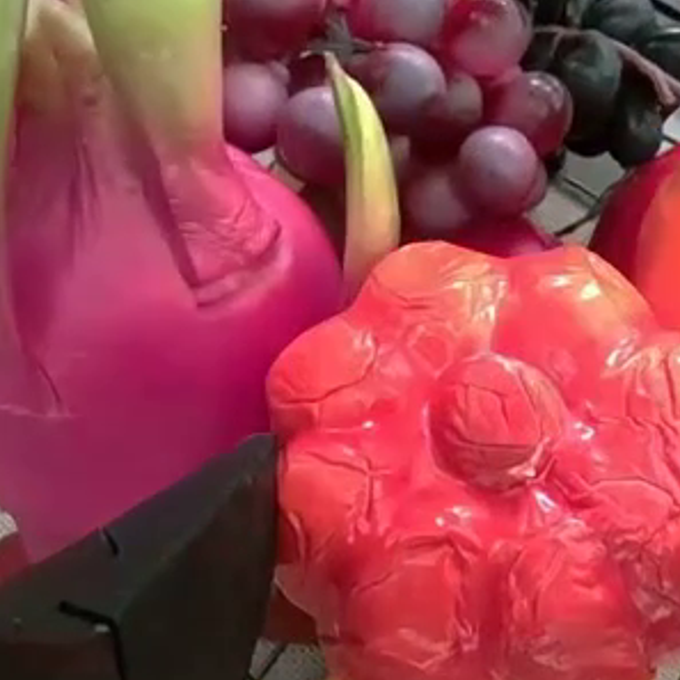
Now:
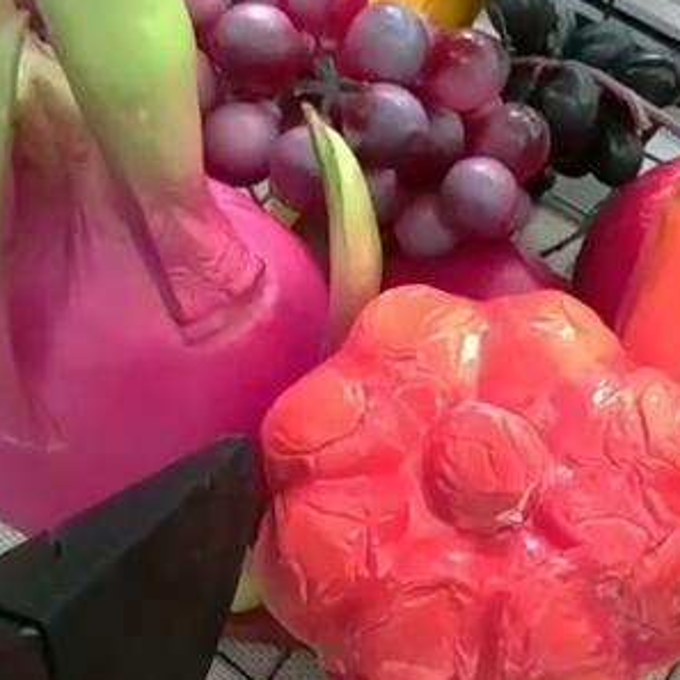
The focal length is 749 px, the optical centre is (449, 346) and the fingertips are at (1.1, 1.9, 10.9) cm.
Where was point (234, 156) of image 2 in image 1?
[241, 119]
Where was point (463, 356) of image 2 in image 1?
[479, 307]
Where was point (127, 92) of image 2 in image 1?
[148, 26]
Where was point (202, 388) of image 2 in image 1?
[213, 356]
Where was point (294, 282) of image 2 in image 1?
[307, 248]
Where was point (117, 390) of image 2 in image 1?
[124, 356]
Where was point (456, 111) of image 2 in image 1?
[475, 76]
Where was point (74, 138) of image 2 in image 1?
[84, 80]
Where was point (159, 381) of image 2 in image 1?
[167, 347]
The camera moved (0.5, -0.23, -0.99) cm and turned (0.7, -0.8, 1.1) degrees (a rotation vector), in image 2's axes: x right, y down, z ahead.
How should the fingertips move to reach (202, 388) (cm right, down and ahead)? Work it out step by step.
In image 1: (213, 356)
Lens distortion: small, but the shift is too small to rely on once the turn is undone
Depth by eye ≈ 13.1 cm
Right of the camera = (x − centre x) × depth ÷ focal length = (202 − 449) × 13.1 ÷ 749 = -4.3 cm
Down from the camera = (y − centre y) × depth ÷ focal length = (388 − 346) × 13.1 ÷ 749 = 0.7 cm
From the fingertips = (right, down, depth) − fingertips = (-4.3, 0.7, 13.1) − (1.1, 1.9, 10.9) = (-5.4, -1.2, 2.2) cm
If I closed now, would that point be between the fingertips? no
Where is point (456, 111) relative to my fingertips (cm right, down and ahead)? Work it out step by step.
In image 1: (475, 76)
Lens distortion: small
Corrected for the turn = (475, 76) rotated by (-0.7, 0.8, -1.1) degrees = (480, 86)
Shift in y = 86 − 111 = -25 px
Pixels from centre = 86 − 346 = -260 px
Depth = (focal length × move down − pixels from centre × move ahead) ÷ shift = (749 × (-0.23) − (-260) × (-0.99)) ÷ (-25) = (-172.27 − 257.4) ÷ (-25) = -429.67 ÷ (-25) = 17.2 cm
Right of the camera = (x − centre x) × depth ÷ focal length = (456 − 449) × 17.2 ÷ 749 = 0.2 cm
Down from the camera = (y − centre y) × depth ÷ focal length = (111 − 346) × 17.2 ÷ 749 = -5.4 cm
From the fingertips = (right, down, depth) − fingertips = (0.2, -5.4, 17.2) − (1.1, 1.9, 10.9) = (-0.9, -7.3, 6.3) cm
If I closed now, would that point be between the fingertips? no
